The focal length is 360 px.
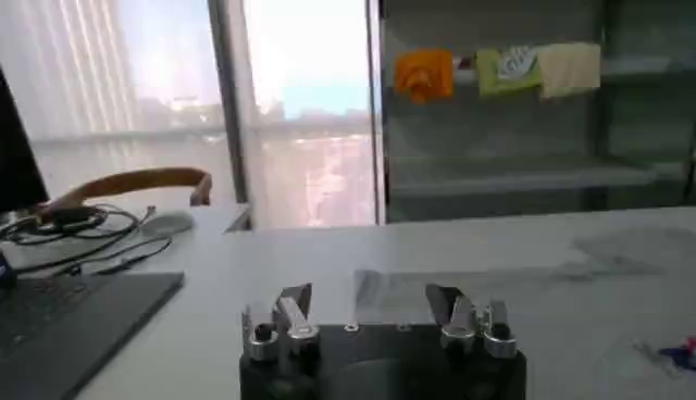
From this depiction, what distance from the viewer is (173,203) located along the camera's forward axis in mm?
1849

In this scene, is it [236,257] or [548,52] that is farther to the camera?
[548,52]

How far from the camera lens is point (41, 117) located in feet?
5.947

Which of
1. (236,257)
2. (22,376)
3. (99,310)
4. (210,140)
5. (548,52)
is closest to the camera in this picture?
(22,376)

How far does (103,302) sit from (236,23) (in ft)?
5.184

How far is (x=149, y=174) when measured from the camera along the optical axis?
167.6 centimetres

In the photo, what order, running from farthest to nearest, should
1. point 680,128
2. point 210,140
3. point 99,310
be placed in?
point 210,140, point 680,128, point 99,310

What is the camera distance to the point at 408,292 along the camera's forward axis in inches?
17.63

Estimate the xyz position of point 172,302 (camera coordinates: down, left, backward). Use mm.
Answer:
(126, 227, -459)

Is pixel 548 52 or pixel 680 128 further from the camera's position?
pixel 680 128

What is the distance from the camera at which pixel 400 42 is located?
148.0 centimetres

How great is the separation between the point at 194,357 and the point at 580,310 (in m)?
0.410

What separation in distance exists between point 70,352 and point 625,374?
0.513 m

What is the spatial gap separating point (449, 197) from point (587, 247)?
3.386 feet

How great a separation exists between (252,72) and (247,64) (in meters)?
0.042

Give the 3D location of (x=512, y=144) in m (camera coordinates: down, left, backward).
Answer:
(-0.263, -0.710, -1.552)

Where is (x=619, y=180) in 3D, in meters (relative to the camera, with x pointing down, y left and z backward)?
(-0.080, -0.920, -1.212)

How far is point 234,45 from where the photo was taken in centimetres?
169.5

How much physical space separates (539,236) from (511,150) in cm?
108.4

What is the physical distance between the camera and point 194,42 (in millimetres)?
1704

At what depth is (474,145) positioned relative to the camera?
1.556 m

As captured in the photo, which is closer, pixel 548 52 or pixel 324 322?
pixel 324 322

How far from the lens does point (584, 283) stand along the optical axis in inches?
17.43
